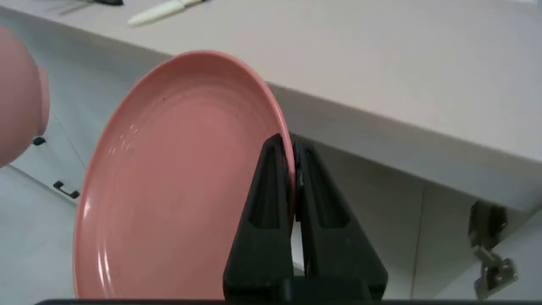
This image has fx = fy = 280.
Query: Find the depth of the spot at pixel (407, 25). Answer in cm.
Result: 40.4 cm, roughly.
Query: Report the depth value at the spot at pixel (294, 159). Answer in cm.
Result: Depth: 11.0 cm.
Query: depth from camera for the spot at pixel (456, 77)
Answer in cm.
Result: Roughly 27.9 cm.
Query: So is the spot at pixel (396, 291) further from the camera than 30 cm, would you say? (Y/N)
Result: Y.
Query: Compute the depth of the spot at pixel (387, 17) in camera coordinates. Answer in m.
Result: Around 0.432 m.
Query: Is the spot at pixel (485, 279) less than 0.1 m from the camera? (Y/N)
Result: N.
